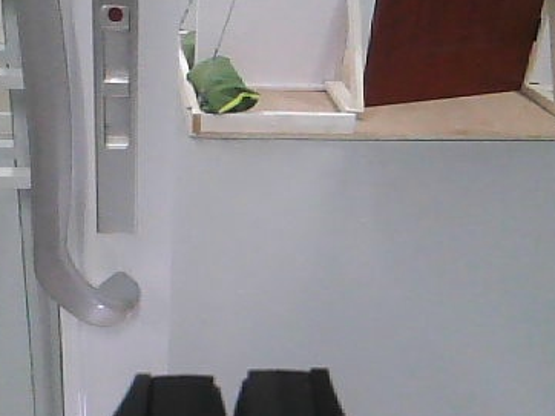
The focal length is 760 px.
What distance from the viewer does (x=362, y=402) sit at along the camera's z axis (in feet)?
5.298

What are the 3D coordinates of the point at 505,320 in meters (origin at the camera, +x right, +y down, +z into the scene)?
(0.570, 0.283, 1.944)

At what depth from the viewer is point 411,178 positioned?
2.658m

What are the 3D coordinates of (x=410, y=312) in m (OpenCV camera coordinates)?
(0.335, 0.265, 1.938)

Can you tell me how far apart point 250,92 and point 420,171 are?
68.5cm

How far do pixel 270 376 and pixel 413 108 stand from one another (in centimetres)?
324.0

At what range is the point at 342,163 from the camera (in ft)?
8.967

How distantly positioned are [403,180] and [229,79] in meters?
0.774

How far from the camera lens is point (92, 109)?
1.532ft

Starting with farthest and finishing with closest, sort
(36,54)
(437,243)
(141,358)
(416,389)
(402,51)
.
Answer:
(402,51)
(437,243)
(416,389)
(141,358)
(36,54)

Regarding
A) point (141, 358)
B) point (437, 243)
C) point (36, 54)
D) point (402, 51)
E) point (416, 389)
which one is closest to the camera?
point (36, 54)

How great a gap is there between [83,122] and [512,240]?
2.032 meters

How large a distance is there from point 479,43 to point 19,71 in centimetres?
313.4

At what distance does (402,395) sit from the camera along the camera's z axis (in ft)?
5.406

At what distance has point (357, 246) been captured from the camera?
221.8cm

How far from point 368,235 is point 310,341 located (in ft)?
1.886

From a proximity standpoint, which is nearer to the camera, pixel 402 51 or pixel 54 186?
pixel 54 186

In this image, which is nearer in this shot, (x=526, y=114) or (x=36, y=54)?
(x=36, y=54)

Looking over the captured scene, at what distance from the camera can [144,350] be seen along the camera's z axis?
0.561 meters

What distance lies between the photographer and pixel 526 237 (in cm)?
234.7

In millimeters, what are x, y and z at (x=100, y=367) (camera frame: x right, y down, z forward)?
(-134, 121, 561)

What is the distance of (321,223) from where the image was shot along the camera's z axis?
7.633ft
